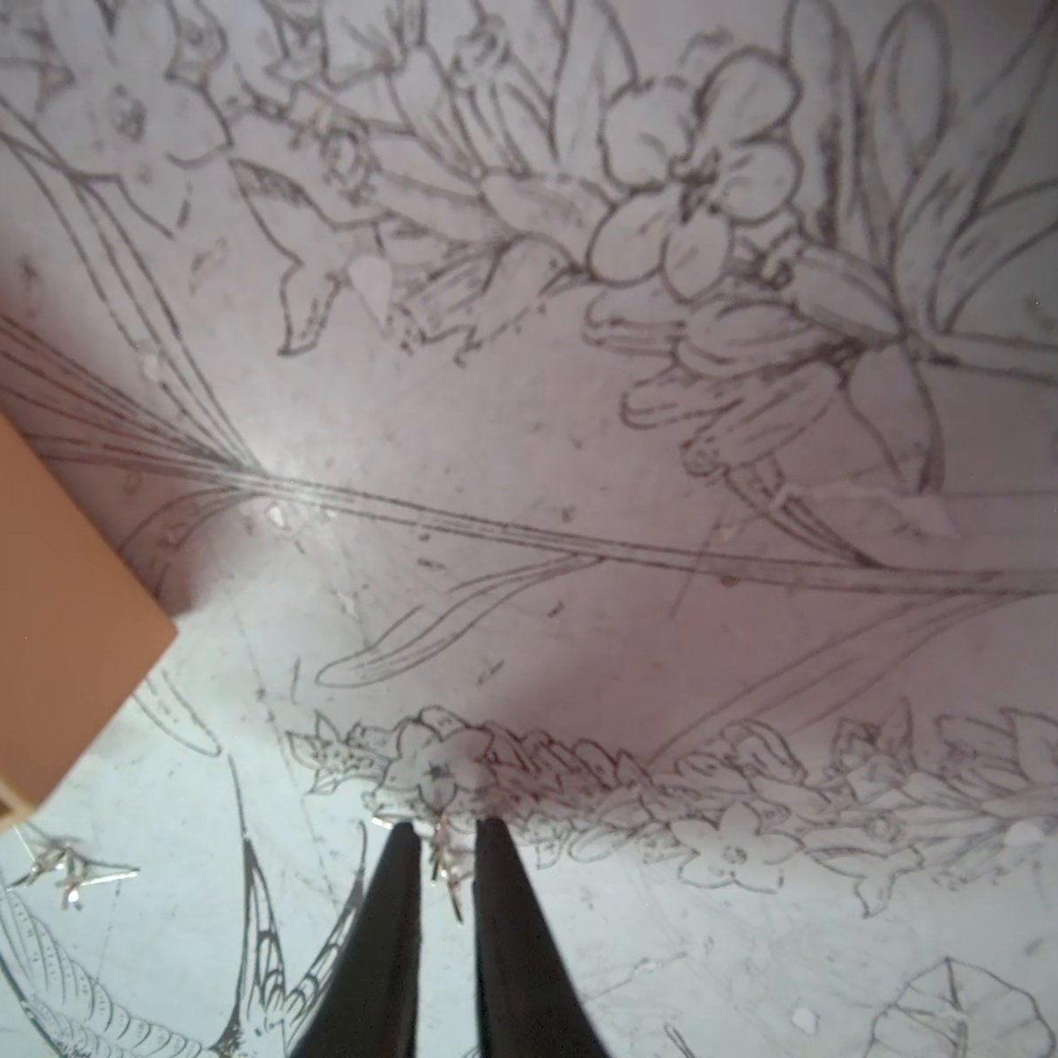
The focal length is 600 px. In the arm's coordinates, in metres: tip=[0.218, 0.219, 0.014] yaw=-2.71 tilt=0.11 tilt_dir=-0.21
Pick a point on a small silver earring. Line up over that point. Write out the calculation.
Small silver earring: at (442, 856)
Going straight down, the gripper lands at: (453, 810)
Error right in the picture ≈ -0.003 m
Error up in the picture ≈ -0.011 m
Picture right, in the arm's axes = (cos(yaw), sin(yaw)) = (cos(-2.71), sin(-2.71)) = (-0.908, -0.418)
Picture up, in the arm's axes = (-sin(yaw), cos(yaw)) = (0.418, -0.908)
Move = error right × picture right + error up × picture up = -0.003 × (-0.908, -0.418) + (-0.011) × (0.418, -0.908) = (-0.002, 0.011) m
Goal = tip + move = (0.218, 0.219) + (-0.002, 0.011) = (0.216, 0.230) m
Distance to move = √((-0.002)² + 0.011²) = 0.011 m
Already lined up (within 0.02 m)? 0.011 < 0.02, so yes
